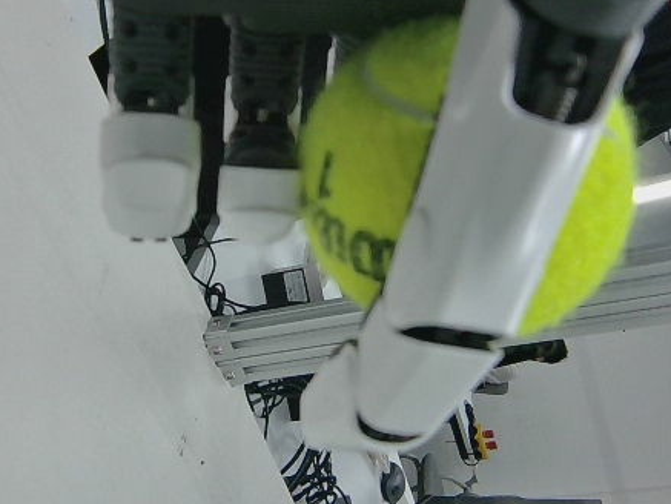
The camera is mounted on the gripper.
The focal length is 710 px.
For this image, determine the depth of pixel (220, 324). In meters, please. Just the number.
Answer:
0.687
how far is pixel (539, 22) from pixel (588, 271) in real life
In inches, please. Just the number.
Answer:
2.0
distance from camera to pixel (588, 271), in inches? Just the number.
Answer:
4.4
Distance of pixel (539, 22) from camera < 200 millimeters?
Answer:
Yes
